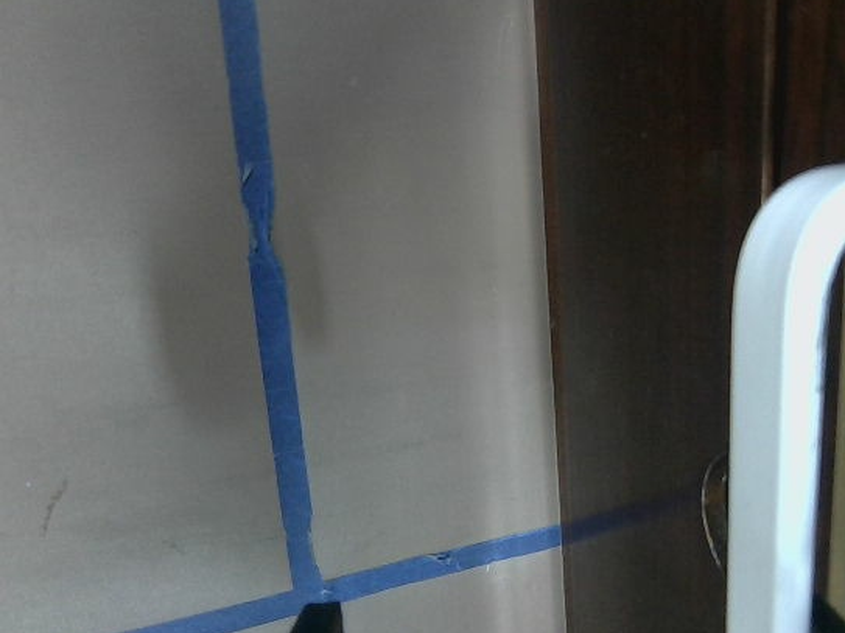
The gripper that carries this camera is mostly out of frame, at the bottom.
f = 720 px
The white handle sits 10.4 cm from the camera.
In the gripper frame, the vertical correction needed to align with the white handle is 8.1 cm up.
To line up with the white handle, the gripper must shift right.
